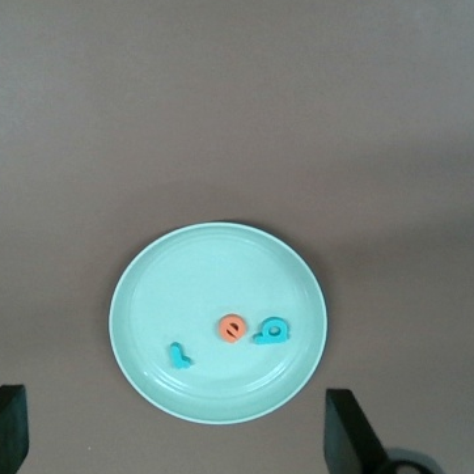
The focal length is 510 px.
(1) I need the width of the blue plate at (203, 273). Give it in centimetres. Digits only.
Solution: 19.8
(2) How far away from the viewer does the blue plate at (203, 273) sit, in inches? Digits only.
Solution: 18.4
